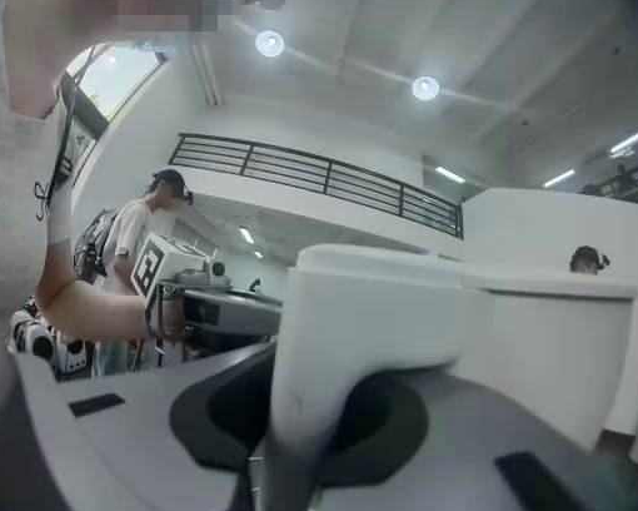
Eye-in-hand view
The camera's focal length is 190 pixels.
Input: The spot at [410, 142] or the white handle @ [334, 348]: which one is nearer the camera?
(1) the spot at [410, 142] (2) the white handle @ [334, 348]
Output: 2
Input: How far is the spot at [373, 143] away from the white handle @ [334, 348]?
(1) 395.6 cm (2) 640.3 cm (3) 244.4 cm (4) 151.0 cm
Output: 1
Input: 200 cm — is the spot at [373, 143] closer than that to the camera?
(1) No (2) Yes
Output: 1
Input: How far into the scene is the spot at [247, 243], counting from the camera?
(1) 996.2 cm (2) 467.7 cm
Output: 2
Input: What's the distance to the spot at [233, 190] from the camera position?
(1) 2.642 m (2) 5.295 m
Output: 1
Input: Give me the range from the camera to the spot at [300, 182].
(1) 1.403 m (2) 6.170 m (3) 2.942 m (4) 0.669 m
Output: 3
